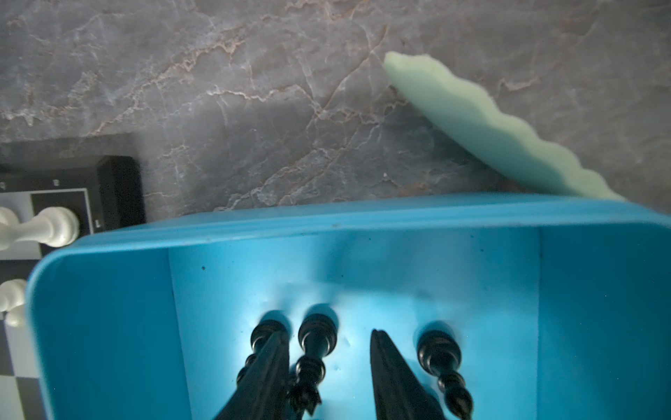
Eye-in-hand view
camera to point column 507, row 312 distance pls
(in inches) Leave out the unit.
4.3
How far does point column 369, row 334 lie from the point of view of this shot, in inches? Leave out the unit.
4.6
Could you check which is nearer to the camera, point column 424, row 80 or point column 121, row 162?
point column 424, row 80
How far into the scene is point column 541, row 370, counting from the camera, in inches? Leave out the unit.
4.2
